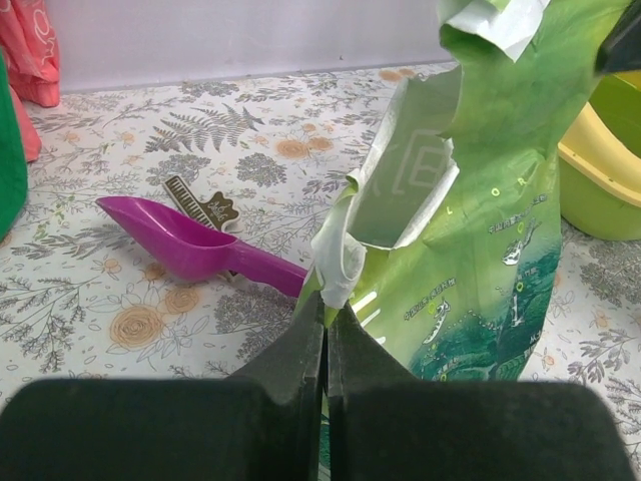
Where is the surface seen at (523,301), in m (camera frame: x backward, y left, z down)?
(-0.239, -0.115, 0.034)

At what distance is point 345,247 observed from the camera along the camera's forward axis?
0.122 meters

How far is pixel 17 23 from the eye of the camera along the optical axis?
17.14 inches

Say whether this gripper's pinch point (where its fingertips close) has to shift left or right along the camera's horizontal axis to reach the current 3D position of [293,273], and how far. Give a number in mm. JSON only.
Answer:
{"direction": "left", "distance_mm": 25}

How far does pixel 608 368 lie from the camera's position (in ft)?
1.249

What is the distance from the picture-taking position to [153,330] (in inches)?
13.56

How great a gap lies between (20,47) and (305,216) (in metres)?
0.341

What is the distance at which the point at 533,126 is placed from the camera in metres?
0.185

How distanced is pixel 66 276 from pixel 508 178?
0.351 meters

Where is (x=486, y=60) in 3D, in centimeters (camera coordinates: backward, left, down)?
(-15.0, -5.9, -6.4)

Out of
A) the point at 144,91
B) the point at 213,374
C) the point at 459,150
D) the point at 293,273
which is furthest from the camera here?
the point at 144,91

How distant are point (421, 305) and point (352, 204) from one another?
74 millimetres

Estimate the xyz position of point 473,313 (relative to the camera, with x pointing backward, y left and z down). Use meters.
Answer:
(-0.215, -0.078, 0.037)

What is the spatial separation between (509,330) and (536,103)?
12.5cm

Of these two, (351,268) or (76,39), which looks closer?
(351,268)

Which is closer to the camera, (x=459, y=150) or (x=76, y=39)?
(x=459, y=150)

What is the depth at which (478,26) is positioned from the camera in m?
0.131

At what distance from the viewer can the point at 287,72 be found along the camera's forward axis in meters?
0.714

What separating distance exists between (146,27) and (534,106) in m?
0.550

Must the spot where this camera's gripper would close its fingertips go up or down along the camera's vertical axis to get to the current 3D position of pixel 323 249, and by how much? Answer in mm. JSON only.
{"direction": "up", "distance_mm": 18}

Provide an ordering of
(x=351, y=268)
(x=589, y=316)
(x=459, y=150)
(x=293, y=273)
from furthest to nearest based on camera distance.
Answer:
1. (x=589, y=316)
2. (x=293, y=273)
3. (x=459, y=150)
4. (x=351, y=268)

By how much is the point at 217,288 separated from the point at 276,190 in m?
0.146

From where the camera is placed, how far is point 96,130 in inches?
20.02

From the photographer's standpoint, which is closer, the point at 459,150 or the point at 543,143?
the point at 459,150

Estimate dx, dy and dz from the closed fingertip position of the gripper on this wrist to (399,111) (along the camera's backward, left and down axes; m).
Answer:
(-0.008, -0.026, -0.067)

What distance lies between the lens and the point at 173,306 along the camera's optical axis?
1.189ft

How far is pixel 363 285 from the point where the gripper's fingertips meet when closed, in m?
0.014
